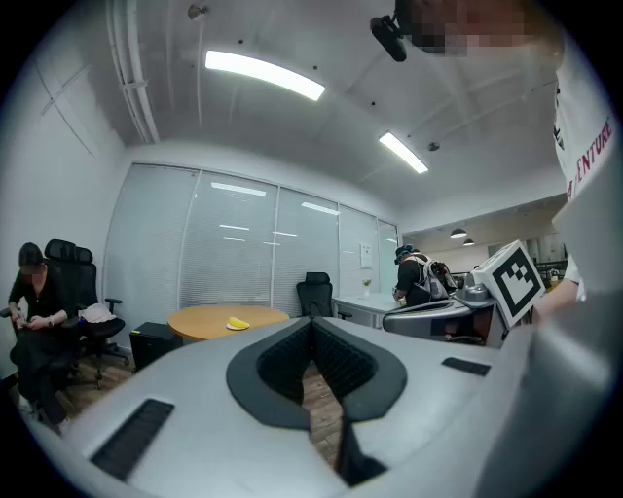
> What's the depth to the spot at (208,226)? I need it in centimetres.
roughly 150.5 cm
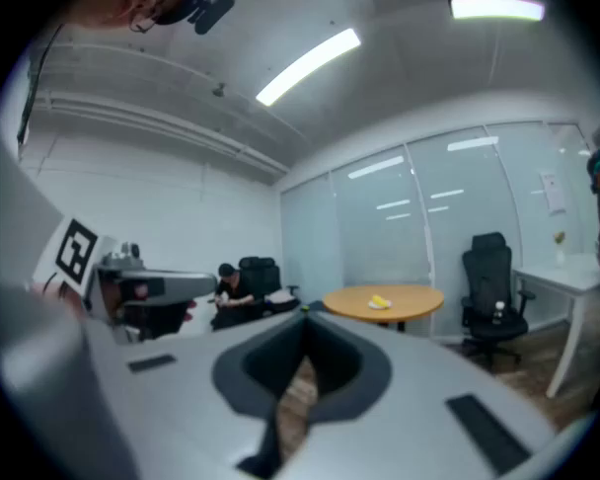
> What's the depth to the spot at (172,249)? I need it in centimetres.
roughly 154.5 cm
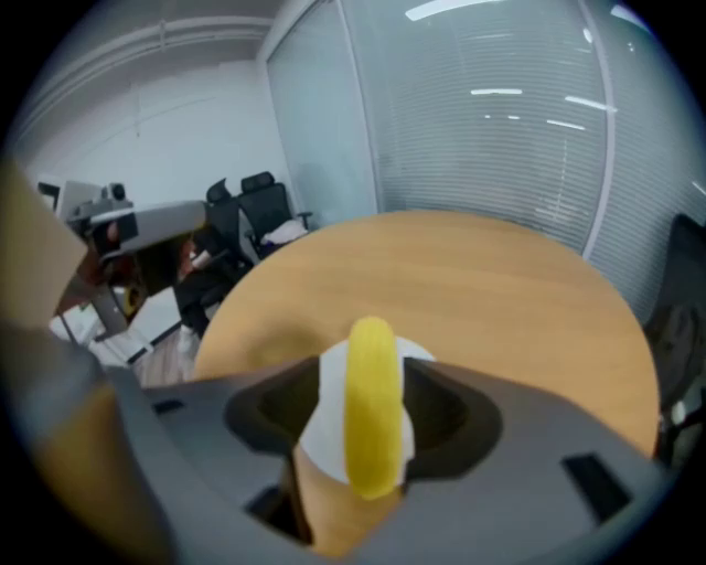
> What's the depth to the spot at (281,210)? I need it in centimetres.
roughly 160.1 cm
